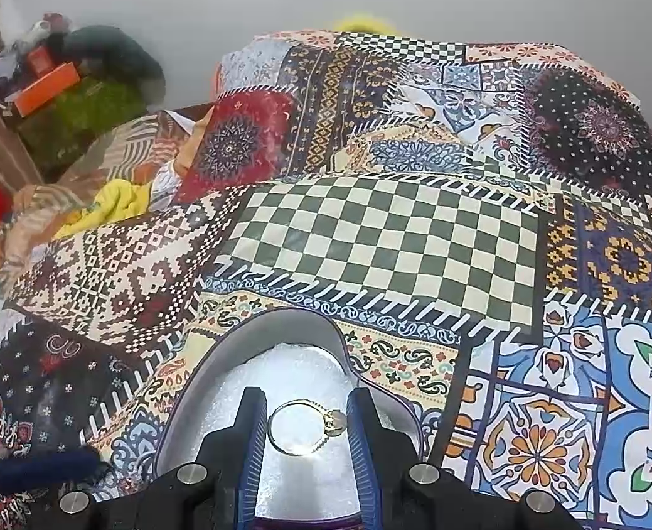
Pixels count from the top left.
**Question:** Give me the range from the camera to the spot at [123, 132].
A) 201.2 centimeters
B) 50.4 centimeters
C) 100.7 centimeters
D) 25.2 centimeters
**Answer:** C)

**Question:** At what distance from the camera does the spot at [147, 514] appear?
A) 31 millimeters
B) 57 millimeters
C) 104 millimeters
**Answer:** B)

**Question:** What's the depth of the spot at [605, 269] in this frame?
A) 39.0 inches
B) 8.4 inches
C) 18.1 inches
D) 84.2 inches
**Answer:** B)

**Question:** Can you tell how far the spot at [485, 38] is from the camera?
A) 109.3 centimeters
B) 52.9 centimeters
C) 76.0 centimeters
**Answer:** A)

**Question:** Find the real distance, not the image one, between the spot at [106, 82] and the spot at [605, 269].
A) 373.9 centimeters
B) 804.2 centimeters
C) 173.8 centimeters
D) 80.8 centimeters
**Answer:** C)

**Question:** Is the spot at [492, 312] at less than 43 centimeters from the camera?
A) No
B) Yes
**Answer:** B)

